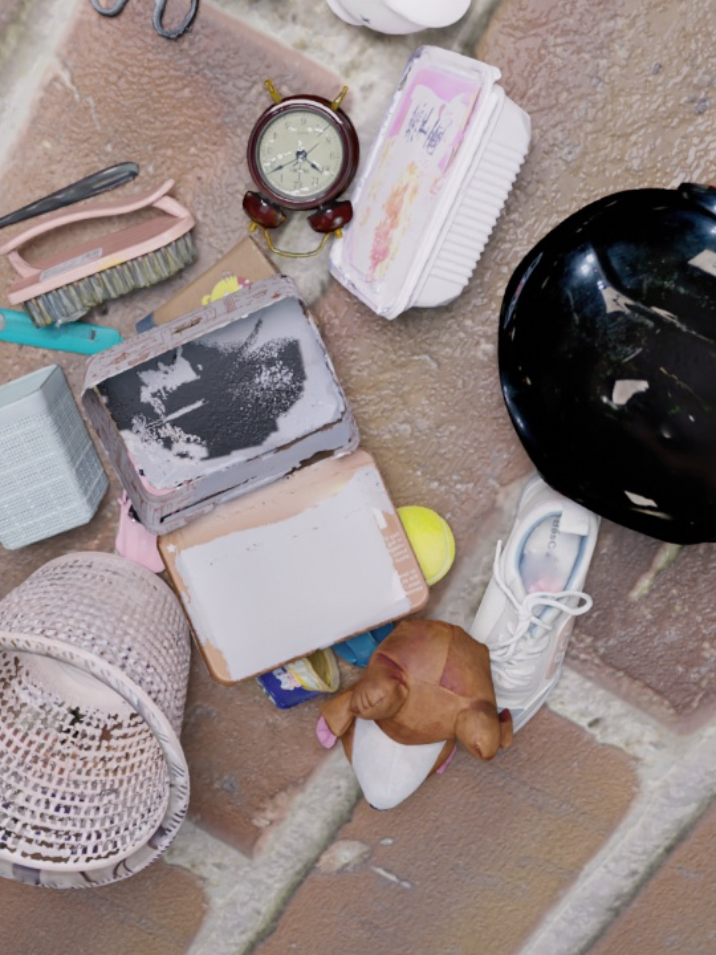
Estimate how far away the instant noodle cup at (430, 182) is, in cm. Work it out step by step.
Endpoints: (487, 63), (375, 312)
Real span: about 18.8 cm
Span in pixels = sqrt((487 - 375)^2 + (312 - 63)^2) = 273 px
Focal length: about 1220 px
Depth = focal length * real span / span in pixels = 1220 * 18.8 / 273 = 84.0 cm
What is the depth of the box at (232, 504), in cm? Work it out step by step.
Endpoints: (183, 314), (329, 647)
Real span: about 26.8 cm
Span in pixels = sqrt((329 - 183)^2 + (647 - 314)^2) = 364 px
Depth = focal length * real span / span in pixels = 1220 * 26.8 / 364 = 89.8 cm
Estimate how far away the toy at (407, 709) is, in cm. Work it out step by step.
Endpoints: (320, 713), (510, 713)
Real span: about 14.7 cm
Span in pixels = 510 - 320 = 190 px
Depth = focal length * real span / span in pixels = 1220 * 14.7 / 190 = 94.4 cm
